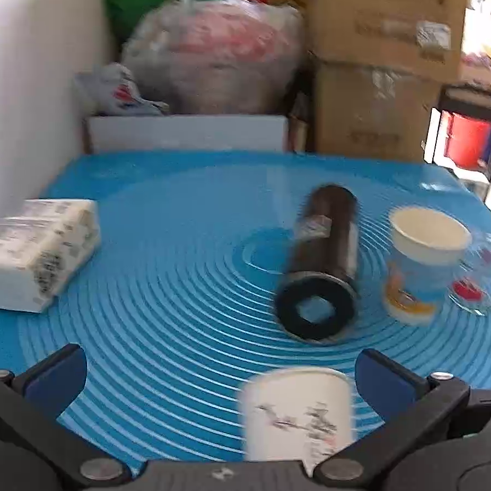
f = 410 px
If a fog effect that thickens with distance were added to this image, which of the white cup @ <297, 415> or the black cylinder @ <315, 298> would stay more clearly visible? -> The white cup
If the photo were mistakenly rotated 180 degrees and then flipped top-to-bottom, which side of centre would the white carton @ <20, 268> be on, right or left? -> Right
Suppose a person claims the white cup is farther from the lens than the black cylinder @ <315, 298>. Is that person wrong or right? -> Wrong
